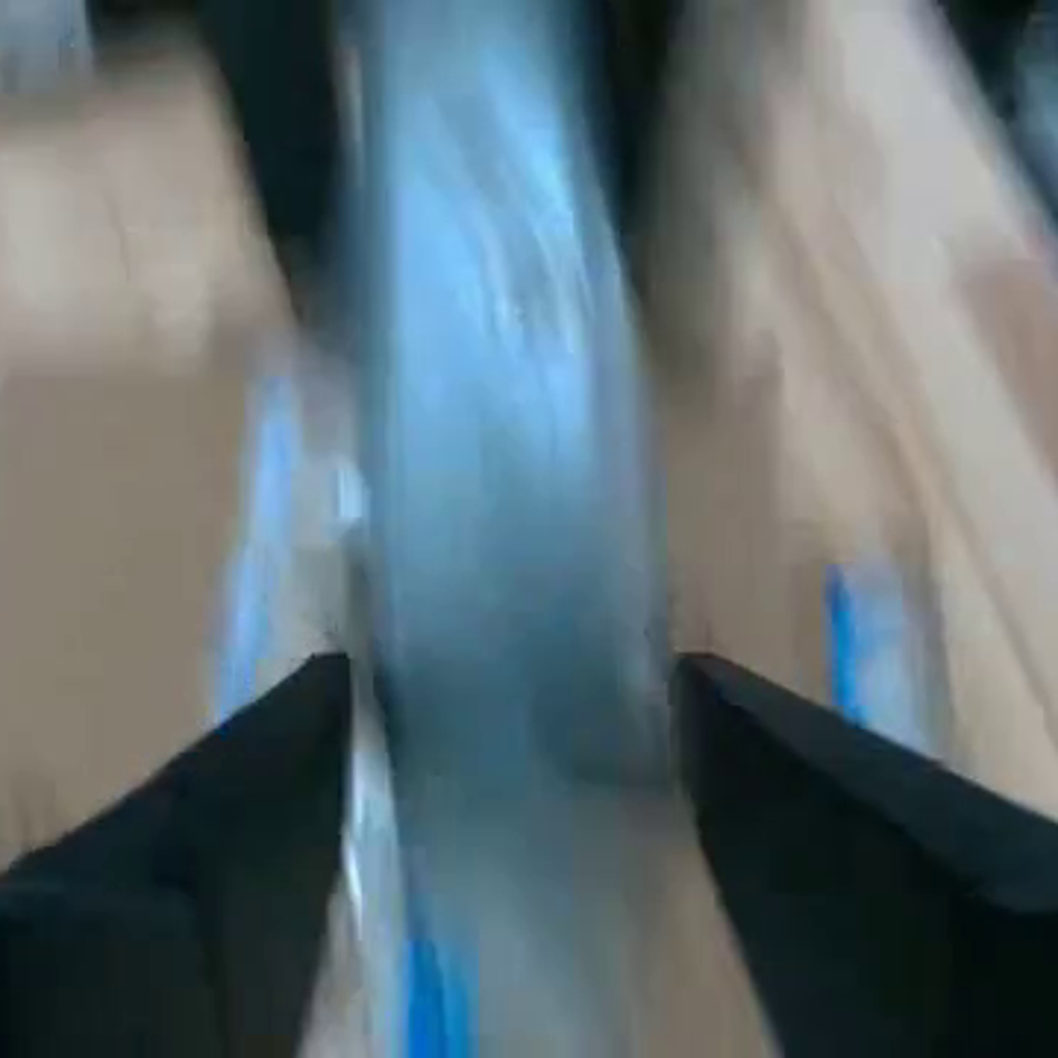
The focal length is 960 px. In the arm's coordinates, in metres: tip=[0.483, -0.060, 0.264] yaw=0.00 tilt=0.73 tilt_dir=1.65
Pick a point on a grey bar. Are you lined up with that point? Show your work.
Grey bar: pixel (492, 559)
Where the gripper would land if lowered vertically: (526, 713)
Error right in the image ≈ -0.003 m
Error up in the image ≈ 0.018 m
Image right, in the arm's axes = (cos(yaw), sin(yaw)) = (cos(0.00), sin(0.00)) = (1.000, 0.000)
Image up, in the arm's axes = (-sin(yaw), cos(yaw)) = (0.000, 1.000)
Move = error right · image right + error up · image up = -0.003 · (1.000, 0.000) + 0.018 · (0.000, 1.000) = (-0.003, 0.018) m
Target = tip + move = (0.483, -0.060) + (-0.003, 0.018) = (0.480, -0.042) m
Distance to move = √((-0.003)² + 0.018²) = 0.018 m
Lined up (within 0.02 m)? 0.018 < 0.02, so yes
